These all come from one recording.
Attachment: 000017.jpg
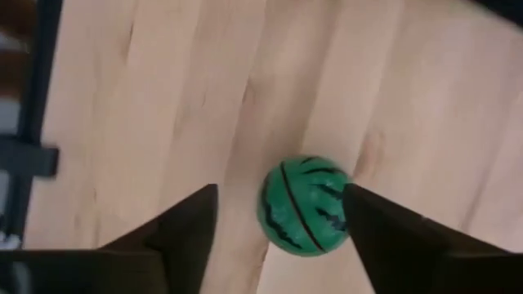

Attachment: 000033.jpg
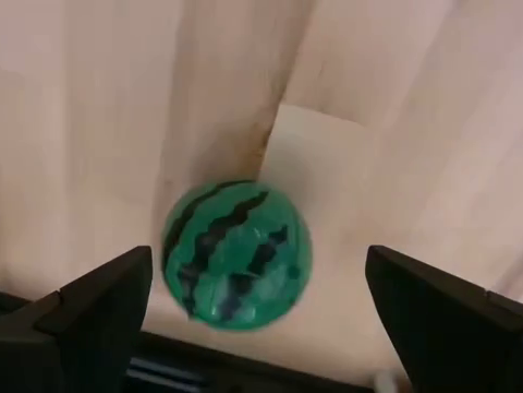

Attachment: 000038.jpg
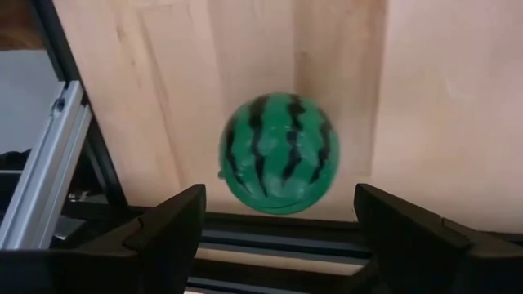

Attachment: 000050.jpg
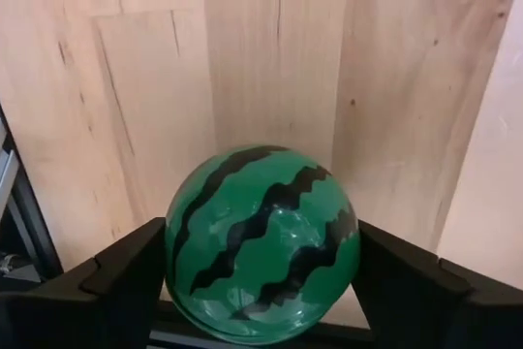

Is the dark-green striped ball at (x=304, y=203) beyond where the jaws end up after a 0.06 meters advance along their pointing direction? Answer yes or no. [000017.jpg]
No
